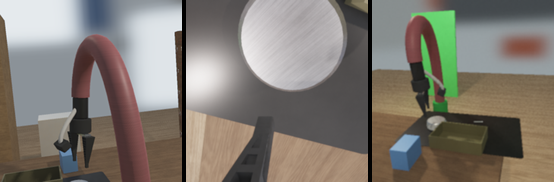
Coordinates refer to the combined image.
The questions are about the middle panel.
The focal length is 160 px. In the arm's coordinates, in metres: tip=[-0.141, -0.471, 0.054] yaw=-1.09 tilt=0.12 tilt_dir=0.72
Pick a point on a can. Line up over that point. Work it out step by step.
Can: pixel (292, 41)
Going straight down, the gripper lands at: (322, 69)
Gap right in the picture ~ -0.029 m
Gap up in the picture ~ 0.034 m
Picture right, in the arm's axes = (cos(yaw), sin(yaw)) = (cos(-1.09), sin(-1.09)) = (0.462, -0.887)
Picture up, in the arm's axes = (-sin(yaw), cos(yaw)) = (0.887, 0.462)
Move = gap right * picture right + gap up * picture up = -0.029 * (0.462, -0.887) + 0.034 * (0.887, 0.462) = (0.017, 0.041) m
Goal = tip + move = (-0.141, -0.471) + (0.017, 0.041) = (-0.124, -0.430) m
Distance to move = sqrt(0.017**2 + 0.041**2) = 0.044 m
Lined up before moving (within 0.02 m)? 0.044 >= 0.02, so no
